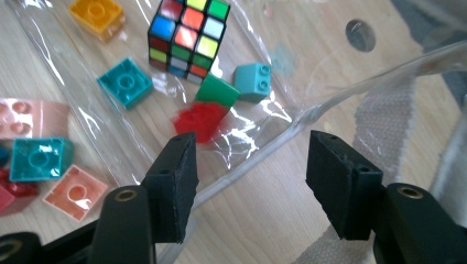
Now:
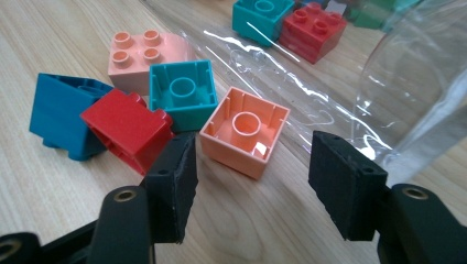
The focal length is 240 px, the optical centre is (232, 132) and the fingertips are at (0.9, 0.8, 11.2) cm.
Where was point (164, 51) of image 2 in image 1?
[30, 120]
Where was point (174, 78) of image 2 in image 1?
[33, 151]
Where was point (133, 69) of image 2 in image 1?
[2, 135]
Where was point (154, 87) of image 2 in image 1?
[16, 159]
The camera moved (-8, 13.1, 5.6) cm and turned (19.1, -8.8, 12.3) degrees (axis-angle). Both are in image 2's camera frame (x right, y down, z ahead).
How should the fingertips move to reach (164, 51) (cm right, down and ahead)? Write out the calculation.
Same point in image 1: (30, 120)
Lens distortion: small
With the camera's turn undone = (30, 120) rotated by (-19.1, 8.8, -12.3) degrees = (86, 237)
Parallax in y = 237 - 51 = 186 px
Pixels from centre = 237 - 132 = 105 px
Depth = (focal length * move down - pixels from centre * move ahead) / parallax = (240 * 13.1 - 105 * 5.6) / 186 = (3144 - 588) / 186 = 2556 / 186 = 13.7 cm
Right of the camera = (x - centre x) * depth / focal length = (164 - 232) * 13.7 / 240 = -3.9 cm
Down from the camera = (y - centre y) * depth / focal length = (51 - 132) * 13.7 / 240 = -4.6 cm
Offset = (right, down, depth) - fingertips = (-3.9, -4.6, 13.7) - (0.9, 0.8, 11.2) = (-4.8, -5.4, 2.5) cm
Between the fingers? no
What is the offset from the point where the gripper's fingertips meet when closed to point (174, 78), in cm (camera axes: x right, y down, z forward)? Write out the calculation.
Same point in image 1: (33, 151)
Lens distortion: small
With the camera's turn undone = (33, 151) rotated by (-19.1, 8.8, -12.3) degrees = (88, 270)
Parallax in y = 270 - 78 = 192 px
Pixels from centre = 270 - 132 = 138 px
Depth = (focal length * move down - pixels from centre * move ahead) / parallax = (240 * 13.1 - 138 * 5.6) / 192 = (3144 - 772.8) / 192 = 2371.2 / 192 = 12.3 cm
Right of the camera = (x - centre x) * depth / focal length = (174 - 232) * 12.3 / 240 = -3.0 cm
Down from the camera = (y - centre y) * depth / focal length = (78 - 132) * 12.3 / 240 = -2.8 cm
Offset = (right, down, depth) - fingertips = (-3.0, -2.8, 12.3) - (0.9, 0.8, 11.2) = (-3.9, -3.6, 1.1) cm
Between the fingers? no
